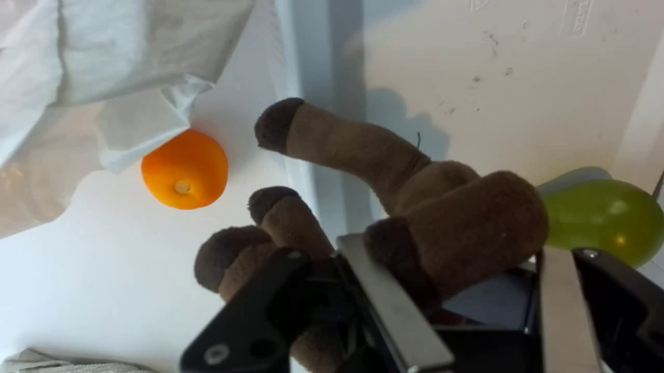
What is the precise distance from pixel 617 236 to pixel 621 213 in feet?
0.05

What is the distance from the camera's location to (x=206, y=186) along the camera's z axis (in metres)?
0.35

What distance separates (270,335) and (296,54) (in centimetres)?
14.8

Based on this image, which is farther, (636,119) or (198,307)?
(198,307)

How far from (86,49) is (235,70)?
0.20 metres

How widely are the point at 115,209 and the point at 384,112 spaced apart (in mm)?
313

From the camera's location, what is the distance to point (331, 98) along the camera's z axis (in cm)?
21.1

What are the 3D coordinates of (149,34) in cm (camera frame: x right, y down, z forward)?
(-6.9, -5.8, 14.3)

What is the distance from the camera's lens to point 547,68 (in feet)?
0.76

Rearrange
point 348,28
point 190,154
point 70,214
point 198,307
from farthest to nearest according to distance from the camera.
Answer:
1. point 198,307
2. point 70,214
3. point 190,154
4. point 348,28

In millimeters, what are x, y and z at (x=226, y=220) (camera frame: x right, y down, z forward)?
(-118, 36, 419)

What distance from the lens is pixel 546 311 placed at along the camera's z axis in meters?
0.09

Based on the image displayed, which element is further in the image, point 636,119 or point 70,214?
point 70,214

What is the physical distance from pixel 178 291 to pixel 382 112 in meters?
0.37

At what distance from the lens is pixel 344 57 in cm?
20.3

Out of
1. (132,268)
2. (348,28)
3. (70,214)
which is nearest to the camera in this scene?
(348,28)

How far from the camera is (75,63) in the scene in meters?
0.14

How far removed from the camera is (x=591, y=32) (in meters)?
0.22

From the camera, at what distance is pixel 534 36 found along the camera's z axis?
0.22 m

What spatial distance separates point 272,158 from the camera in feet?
1.26

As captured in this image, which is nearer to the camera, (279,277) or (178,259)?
(279,277)

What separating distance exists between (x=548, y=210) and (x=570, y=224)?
16mm

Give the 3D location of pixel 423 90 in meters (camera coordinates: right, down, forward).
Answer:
(0.053, -0.058, 0.224)
